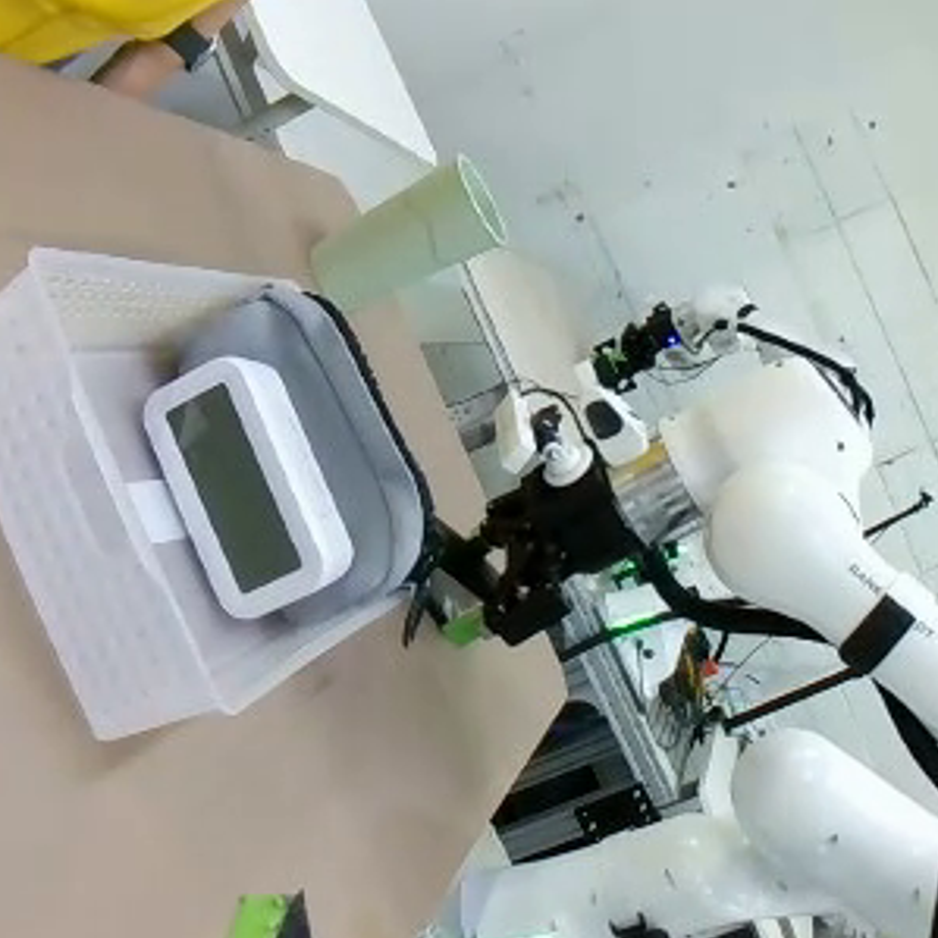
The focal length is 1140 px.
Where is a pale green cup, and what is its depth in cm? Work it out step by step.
Location: (415, 230)
Endpoints: (383, 203), (420, 283)
Size in pixels = sqrt((420 - 383)^2 + (283 - 203)^2) = 88 px
True size ≈ 7.7 cm
Distance = focal length * true size / size in pixels = 1140 * 7.7 / 88 = 99.8 cm
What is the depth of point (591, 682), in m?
2.185
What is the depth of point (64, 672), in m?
0.473
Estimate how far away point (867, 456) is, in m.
0.786
